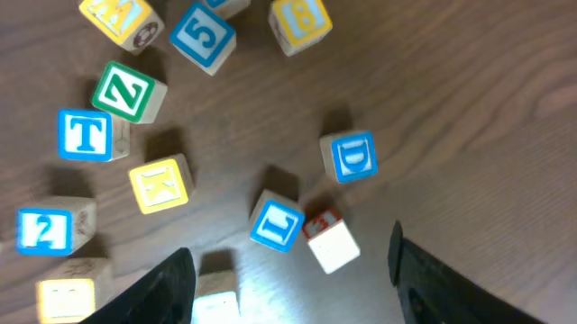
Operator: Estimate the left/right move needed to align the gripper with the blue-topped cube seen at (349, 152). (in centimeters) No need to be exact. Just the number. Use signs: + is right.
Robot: 4
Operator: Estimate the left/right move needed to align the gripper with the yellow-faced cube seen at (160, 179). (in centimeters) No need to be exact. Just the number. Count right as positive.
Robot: -8
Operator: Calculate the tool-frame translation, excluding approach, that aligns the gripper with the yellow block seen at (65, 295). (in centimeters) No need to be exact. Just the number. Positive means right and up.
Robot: -14, -9
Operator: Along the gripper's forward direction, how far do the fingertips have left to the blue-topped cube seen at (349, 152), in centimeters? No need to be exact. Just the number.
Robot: 12
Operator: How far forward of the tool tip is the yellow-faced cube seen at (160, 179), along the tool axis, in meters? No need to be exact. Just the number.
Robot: 0.09
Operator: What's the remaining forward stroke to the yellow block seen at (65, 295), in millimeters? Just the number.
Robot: 62
